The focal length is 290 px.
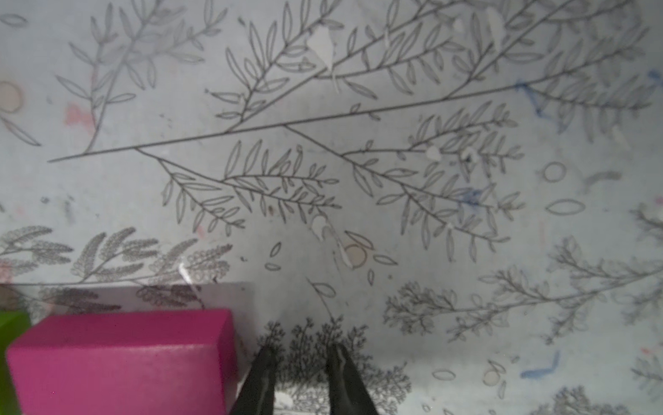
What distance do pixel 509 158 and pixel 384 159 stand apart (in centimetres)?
3.6

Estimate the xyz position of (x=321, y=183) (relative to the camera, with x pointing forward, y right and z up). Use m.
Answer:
(0.084, -0.003, 0.007)

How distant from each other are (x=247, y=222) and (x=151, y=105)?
0.133 ft

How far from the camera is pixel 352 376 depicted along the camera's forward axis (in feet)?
0.264

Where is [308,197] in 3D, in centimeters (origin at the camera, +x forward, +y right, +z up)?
(8.4, -0.7, 0.3)

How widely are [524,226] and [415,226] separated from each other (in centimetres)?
3.3

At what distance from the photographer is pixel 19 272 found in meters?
0.080

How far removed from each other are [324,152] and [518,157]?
56mm

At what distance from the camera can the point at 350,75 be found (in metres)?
0.077

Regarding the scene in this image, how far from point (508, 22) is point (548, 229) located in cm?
5.7

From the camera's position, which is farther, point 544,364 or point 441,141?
point 544,364

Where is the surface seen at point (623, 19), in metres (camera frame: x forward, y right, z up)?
(0.082, 0.076, 0.046)

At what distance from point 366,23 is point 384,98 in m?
0.018

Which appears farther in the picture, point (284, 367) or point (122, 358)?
point (284, 367)

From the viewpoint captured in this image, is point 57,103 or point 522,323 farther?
point 522,323

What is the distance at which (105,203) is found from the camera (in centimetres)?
7.8

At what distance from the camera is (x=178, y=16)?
6.9cm

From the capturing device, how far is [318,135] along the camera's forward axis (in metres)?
0.080

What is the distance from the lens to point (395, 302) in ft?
0.315

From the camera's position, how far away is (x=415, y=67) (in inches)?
3.10

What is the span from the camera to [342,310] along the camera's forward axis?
0.311ft
